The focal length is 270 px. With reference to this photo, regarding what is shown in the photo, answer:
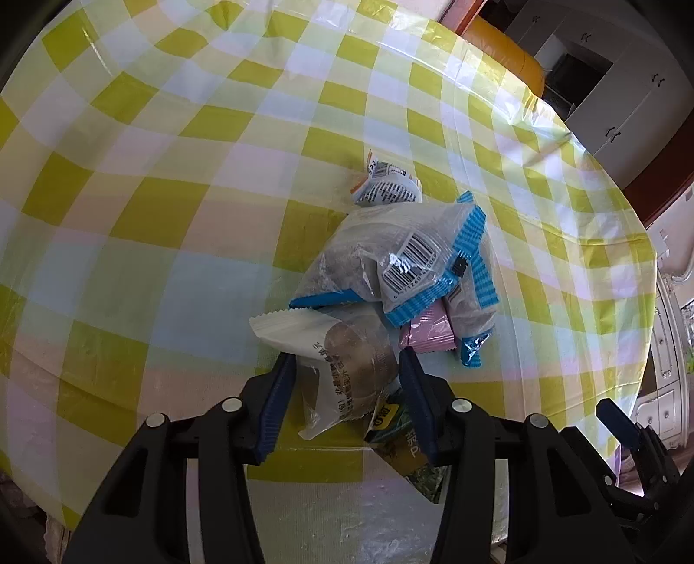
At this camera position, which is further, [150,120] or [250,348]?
[150,120]

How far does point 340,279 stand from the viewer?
4.65 inches

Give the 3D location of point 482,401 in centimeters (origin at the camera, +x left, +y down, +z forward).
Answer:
(-9.1, 7.6, 15.4)

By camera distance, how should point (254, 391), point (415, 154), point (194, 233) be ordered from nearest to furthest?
point (254, 391), point (194, 233), point (415, 154)

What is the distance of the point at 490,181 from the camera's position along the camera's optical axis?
306 mm

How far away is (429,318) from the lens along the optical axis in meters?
0.13

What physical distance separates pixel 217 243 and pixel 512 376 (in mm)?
228

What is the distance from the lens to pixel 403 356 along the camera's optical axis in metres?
0.11

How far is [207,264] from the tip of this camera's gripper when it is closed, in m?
0.09

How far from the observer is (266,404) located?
78 millimetres

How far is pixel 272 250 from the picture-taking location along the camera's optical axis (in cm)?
15.1

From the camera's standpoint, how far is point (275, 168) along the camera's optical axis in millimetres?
183

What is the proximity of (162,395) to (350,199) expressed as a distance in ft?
0.58

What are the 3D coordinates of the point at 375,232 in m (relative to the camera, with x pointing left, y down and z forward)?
(-0.012, -0.025, 0.116)

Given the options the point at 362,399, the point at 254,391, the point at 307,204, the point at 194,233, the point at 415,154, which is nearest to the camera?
the point at 254,391

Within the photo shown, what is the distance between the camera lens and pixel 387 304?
11.4cm

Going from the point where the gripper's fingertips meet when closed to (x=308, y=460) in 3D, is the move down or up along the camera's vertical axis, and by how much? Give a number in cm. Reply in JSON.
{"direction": "down", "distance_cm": 4.6}

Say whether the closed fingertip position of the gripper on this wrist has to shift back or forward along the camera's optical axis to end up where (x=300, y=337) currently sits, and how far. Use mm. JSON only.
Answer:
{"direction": "back", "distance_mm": 25}

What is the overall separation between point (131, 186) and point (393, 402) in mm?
215

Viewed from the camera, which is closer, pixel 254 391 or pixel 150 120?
pixel 254 391

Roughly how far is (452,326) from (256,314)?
10.1 centimetres

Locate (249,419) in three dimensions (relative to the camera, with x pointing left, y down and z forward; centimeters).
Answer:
(3.0, 4.0, 7.2)

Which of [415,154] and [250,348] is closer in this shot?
[250,348]

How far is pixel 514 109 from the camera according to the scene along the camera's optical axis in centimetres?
34.8

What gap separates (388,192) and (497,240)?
14.7cm

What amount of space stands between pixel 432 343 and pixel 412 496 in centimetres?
8.9

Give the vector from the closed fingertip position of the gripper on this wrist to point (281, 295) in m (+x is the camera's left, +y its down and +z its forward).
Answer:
(0.035, -0.031, 0.010)
